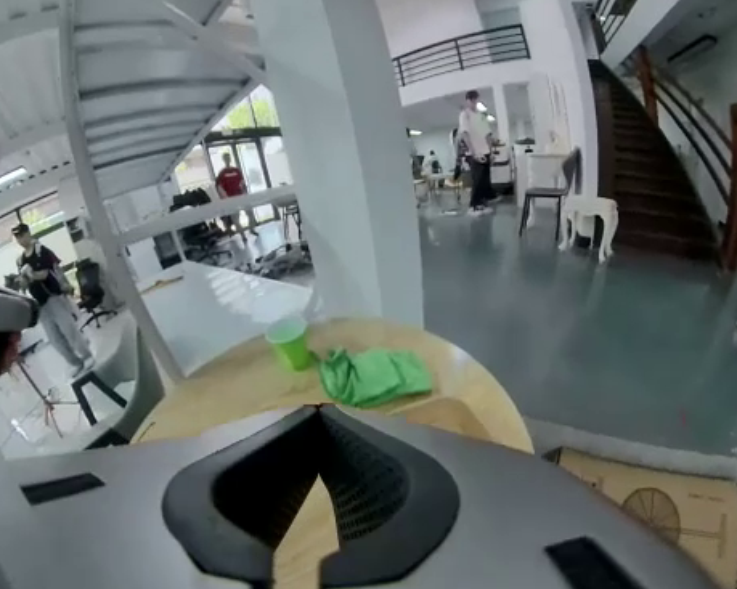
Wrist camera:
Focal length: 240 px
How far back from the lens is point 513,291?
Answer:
145.8 centimeters.
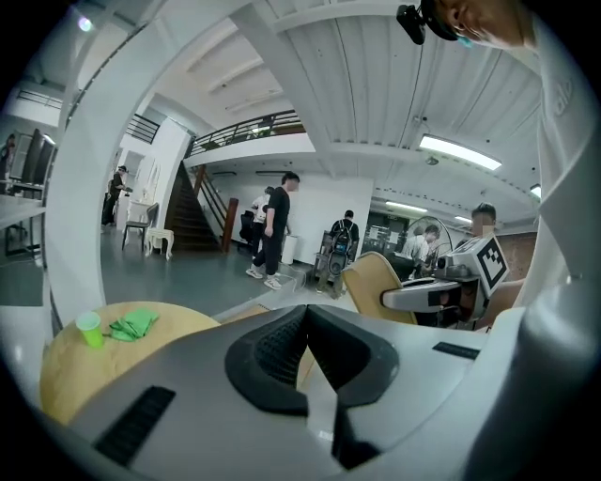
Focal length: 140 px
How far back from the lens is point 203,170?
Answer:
368.1 centimeters.
